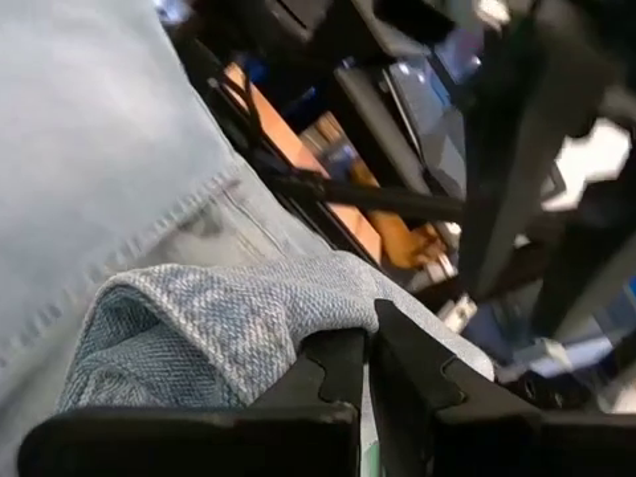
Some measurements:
Operator: Estimate the distance between the camera and the spot at (614, 382). Use cm.
Robot: Roughly 52.7 cm
Operator: How far away does the spot at (253, 141) sit from the point where this was shot? Use cm.
Robot: Roughly 39.7 cm
Operator: The jeans seen at (215, 325) is it farther from camera than the spot at (530, 392)? True or false?
Robot: False
